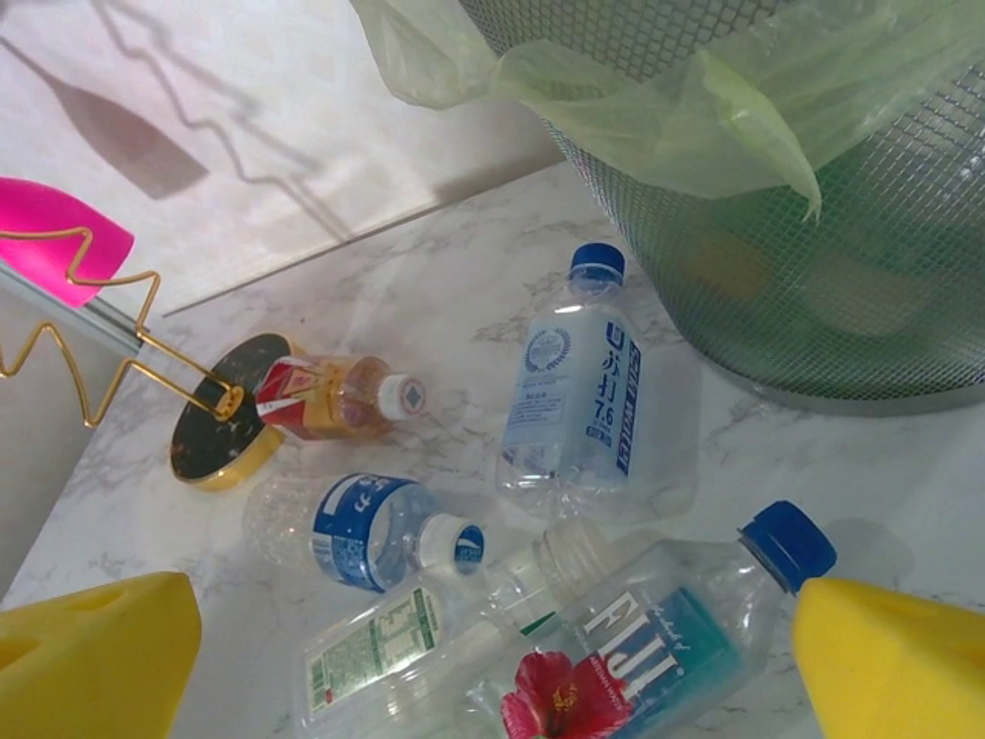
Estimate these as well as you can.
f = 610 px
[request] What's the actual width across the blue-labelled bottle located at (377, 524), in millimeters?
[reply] Around 59 mm.
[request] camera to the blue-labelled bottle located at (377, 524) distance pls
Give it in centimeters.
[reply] Around 31.2 cm.
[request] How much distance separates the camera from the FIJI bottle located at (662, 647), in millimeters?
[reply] Around 215 mm.
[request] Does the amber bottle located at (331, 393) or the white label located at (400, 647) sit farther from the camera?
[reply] The amber bottle.
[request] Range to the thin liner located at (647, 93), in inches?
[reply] Around 5.5 in.
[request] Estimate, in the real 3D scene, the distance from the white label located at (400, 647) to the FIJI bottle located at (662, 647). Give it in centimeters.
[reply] Around 11.5 cm.
